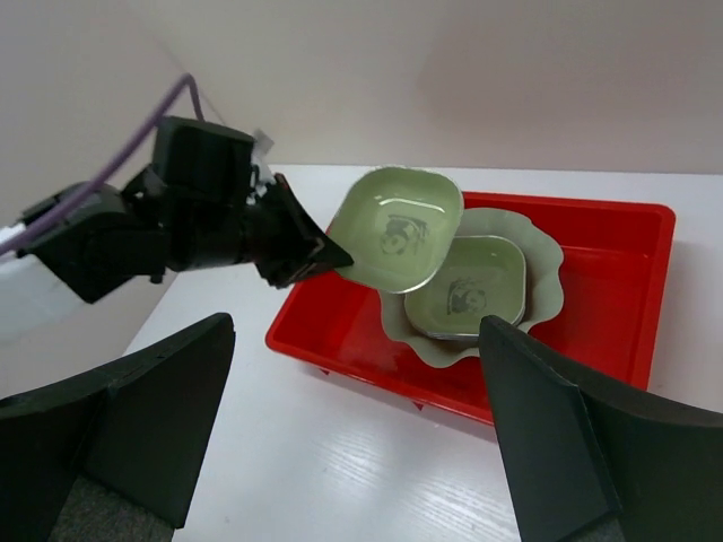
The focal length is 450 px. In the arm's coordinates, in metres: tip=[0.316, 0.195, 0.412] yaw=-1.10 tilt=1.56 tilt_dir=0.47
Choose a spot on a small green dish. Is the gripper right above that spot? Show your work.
Small green dish: pixel (395, 223)
Going straight down, the gripper lands at: (523, 522)
Error right in the picture ≈ -0.062 m
Error up in the picture ≈ 0.283 m
Picture right, in the arm's axes = (cos(yaw), sin(yaw)) = (cos(-1.10), sin(-1.10)) = (0.454, -0.891)
Picture up, in the arm's axes = (-sin(yaw), cos(yaw)) = (0.891, 0.454)
Move = error right * picture right + error up * picture up = -0.062 * (0.454, -0.891) + 0.283 * (0.891, 0.454) = (0.224, 0.184) m
Goal = tip + move = (0.316, 0.195) + (0.224, 0.184) = (0.540, 0.379) m
Distance to move = sqrt(0.224^2 + 0.184^2) = 0.290 m
Lined up (within 0.02 m)? 0.290 >= 0.02, so no
